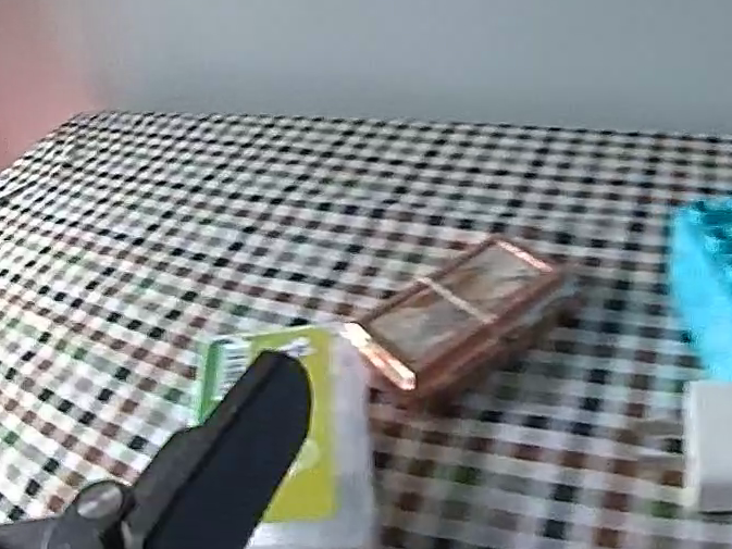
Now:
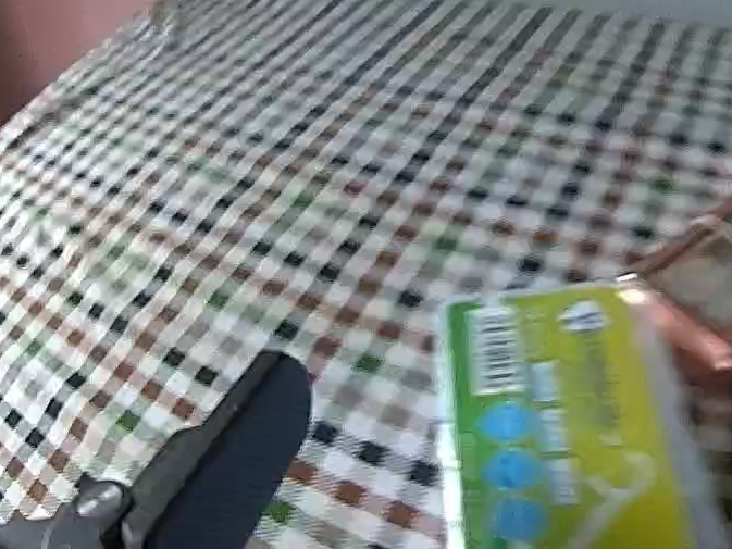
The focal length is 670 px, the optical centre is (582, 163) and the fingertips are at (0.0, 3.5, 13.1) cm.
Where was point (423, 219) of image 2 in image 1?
[228, 292]
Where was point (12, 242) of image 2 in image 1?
out of view
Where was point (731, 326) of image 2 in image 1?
[418, 358]
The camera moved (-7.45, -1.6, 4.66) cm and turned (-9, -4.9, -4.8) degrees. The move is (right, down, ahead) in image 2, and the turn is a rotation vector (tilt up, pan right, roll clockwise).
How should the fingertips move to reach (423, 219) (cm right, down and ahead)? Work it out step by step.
Same point in image 1: (228, 292)
Lens distortion: too large to triangulate
Estimated depth ~ 21.4 cm
Right of the camera = (x - centre x) * depth / focal length = (423 - 582) * 21.4 / 670 = -5.1 cm
Down from the camera = (y - centre y) * depth / focal length = (219 - 163) * 21.4 / 670 = 1.8 cm
From the fingertips = (right, down, depth) - fingertips = (-5.1, 1.8, 21.4) - (0.0, 3.5, 13.1) = (-5.1, -1.7, 8.3) cm
Would closing now pinch that exact spot? no
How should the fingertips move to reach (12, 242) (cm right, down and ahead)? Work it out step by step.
Same point in image 1: out of view, so can't triangulate
Estimated depth ~ 19.4 cm
Right of the camera ~ -22.9 cm
Down from the camera ~ 3.2 cm
From the fingertips = (right, down, depth) - fingertips = (-22.9, 3.2, 19.4) - (0.0, 3.5, 13.1) = (-22.9, -0.3, 6.3) cm
Would closing now pinch that exact spot? no
